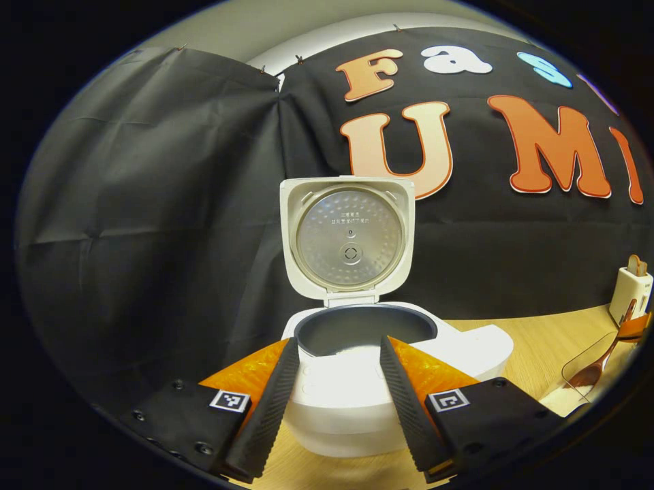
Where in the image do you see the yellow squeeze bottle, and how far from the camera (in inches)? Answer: I don't see any yellow squeeze bottle in this image.
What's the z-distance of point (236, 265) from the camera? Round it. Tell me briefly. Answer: Seen from the camera, point (236, 265) lies at a depth of 26 inches.
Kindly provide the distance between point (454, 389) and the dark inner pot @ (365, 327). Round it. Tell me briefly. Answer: Point (454, 389) and the dark inner pot @ (365, 327) are 14 inches apart.
